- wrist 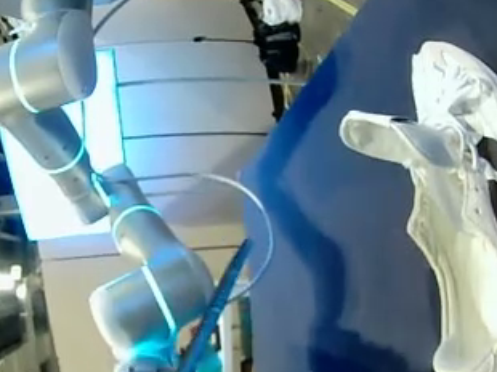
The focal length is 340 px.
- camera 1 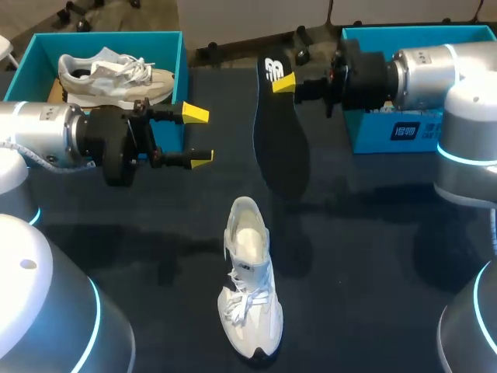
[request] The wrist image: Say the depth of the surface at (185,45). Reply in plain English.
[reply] About 2.45 m.
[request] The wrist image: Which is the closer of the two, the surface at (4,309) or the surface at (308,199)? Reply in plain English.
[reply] That would be the surface at (308,199).
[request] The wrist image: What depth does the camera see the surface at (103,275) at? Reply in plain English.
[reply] Depth: 2.17 m.
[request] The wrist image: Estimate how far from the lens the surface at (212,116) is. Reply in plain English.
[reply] The surface at (212,116) sits about 2.43 m away.
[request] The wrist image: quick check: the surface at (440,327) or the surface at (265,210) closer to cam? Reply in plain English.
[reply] It's the surface at (440,327).
